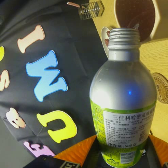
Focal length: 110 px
<question>How much distance separates the camera from point x=122, y=59? Measure in inches. A rough figure will do. Return JSON.</question>
<answer>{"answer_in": 3}</answer>
<question>How much distance separates the camera from point x=116, y=160? Measure in inches. A rough figure will do. Return JSON.</question>
<answer>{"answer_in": 4}</answer>
<question>How much distance separates the camera from the bottle seen at x=122, y=102? Measure in inches. A rough figure will do. Return JSON.</question>
<answer>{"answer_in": 3}</answer>
<question>How much distance separates the camera from point x=56, y=138? Measure in inches. A rough figure will do. Return JSON.</question>
<answer>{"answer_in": 33}</answer>
